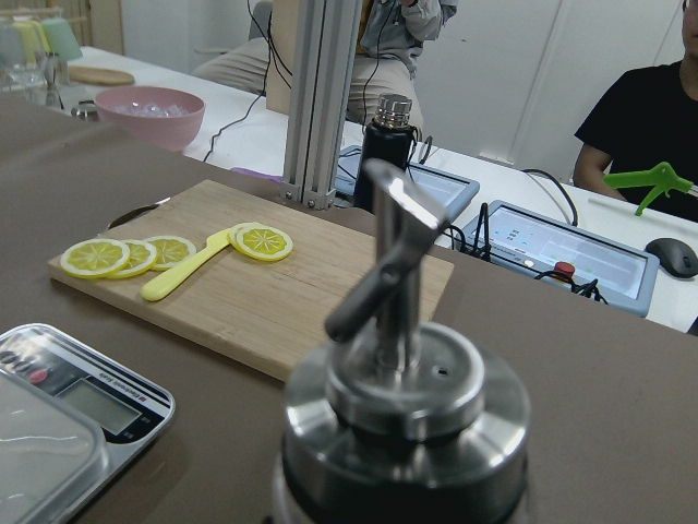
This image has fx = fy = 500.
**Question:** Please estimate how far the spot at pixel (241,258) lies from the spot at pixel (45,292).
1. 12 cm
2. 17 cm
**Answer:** 2

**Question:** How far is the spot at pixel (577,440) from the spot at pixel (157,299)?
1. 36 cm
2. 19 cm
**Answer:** 1

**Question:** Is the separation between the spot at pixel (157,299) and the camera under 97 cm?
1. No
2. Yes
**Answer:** 2

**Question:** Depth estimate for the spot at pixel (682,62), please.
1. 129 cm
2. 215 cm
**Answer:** 1

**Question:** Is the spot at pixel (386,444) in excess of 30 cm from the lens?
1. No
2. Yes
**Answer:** 1

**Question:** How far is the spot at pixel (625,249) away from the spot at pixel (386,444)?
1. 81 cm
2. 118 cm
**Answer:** 1

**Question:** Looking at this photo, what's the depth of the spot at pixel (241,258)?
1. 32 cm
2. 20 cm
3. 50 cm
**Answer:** 3

